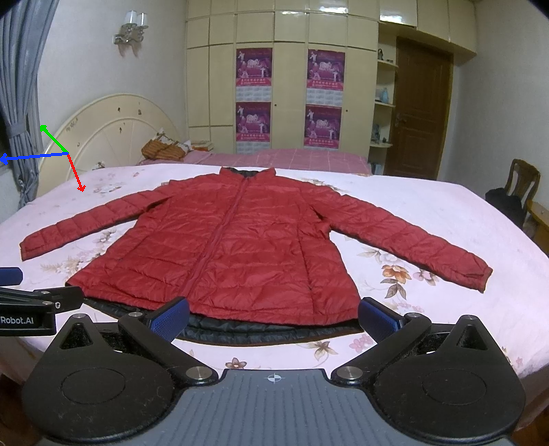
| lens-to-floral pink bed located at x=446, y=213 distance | 626 mm |
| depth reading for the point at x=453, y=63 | 1993 mm |
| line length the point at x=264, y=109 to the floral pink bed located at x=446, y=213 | 2214 mm |
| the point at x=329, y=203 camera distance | 623 mm |
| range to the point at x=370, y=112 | 2249 mm |
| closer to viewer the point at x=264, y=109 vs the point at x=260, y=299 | The point at x=260, y=299 |
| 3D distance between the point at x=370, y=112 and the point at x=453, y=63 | 1473 mm |
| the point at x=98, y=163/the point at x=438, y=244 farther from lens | The point at x=98, y=163 |
